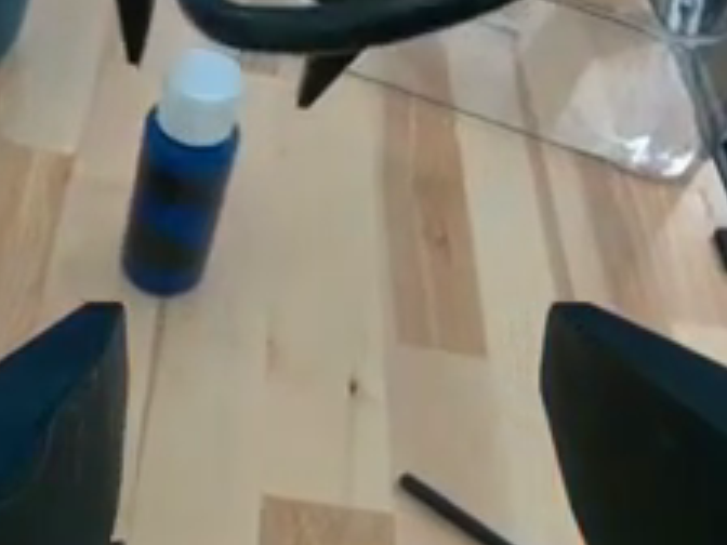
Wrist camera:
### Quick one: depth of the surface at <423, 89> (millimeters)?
Approx. 530 millimeters.

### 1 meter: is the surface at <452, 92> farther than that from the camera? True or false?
False.

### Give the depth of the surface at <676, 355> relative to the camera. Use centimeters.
Approx. 9.4 centimeters.

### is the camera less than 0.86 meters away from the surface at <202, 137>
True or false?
True.

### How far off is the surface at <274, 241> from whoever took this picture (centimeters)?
Approx. 44.0 centimeters.

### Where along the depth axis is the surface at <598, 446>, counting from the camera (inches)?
Approx. 3.9 inches.

